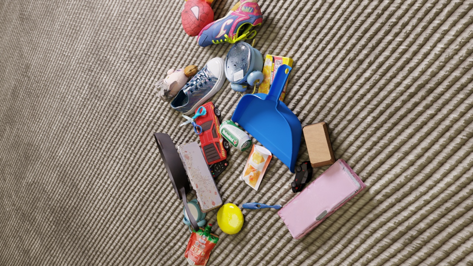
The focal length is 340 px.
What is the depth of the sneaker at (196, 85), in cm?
106.8
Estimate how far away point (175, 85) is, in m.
1.07
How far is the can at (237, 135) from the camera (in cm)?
100.2
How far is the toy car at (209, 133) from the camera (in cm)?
105.8
